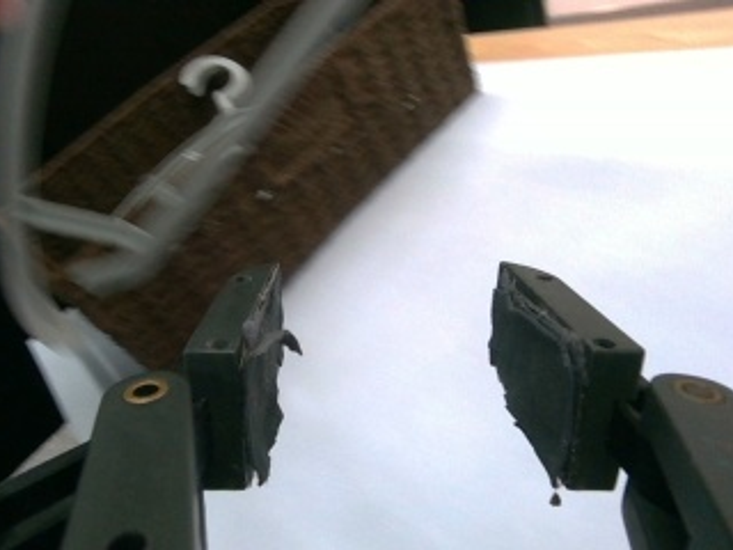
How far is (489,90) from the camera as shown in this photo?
1.491ft

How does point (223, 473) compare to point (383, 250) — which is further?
point (383, 250)

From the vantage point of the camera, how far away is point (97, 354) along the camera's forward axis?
16.85 inches

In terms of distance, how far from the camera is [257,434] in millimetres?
80

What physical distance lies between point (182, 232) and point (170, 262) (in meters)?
0.02

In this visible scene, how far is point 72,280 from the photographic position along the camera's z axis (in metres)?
0.27

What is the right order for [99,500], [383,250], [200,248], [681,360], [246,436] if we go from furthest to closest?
[383,250]
[200,248]
[681,360]
[246,436]
[99,500]

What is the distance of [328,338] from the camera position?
0.33m

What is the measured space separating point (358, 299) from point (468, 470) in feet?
0.46

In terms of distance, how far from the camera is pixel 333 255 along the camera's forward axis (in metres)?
0.38

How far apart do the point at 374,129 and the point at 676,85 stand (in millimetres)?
214

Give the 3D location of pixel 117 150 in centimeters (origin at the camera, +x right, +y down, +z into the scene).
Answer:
(-25.8, -13.0, 50.4)

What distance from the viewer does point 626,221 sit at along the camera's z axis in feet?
0.95

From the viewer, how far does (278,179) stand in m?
0.35

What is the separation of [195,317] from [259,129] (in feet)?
0.44

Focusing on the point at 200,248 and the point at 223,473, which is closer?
the point at 223,473

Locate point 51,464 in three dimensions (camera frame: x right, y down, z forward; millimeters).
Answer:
(-42, 25, 64)
